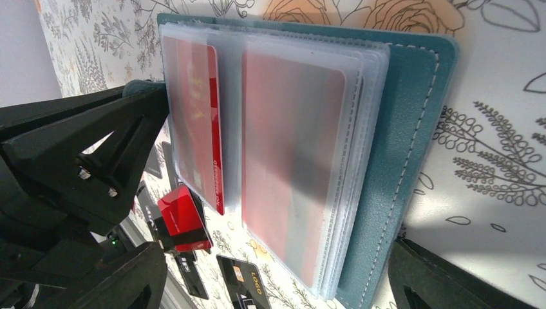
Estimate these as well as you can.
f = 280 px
Query: Which way, right or left, should the robot turn its wrist to bring the card holder @ column 423, row 53 to the middle of the picture?
Result: Right
Query: If the gripper moved left, as seen from its wrist camera, would that carry it toward the red credit card @ column 190, row 64?
Result: Yes
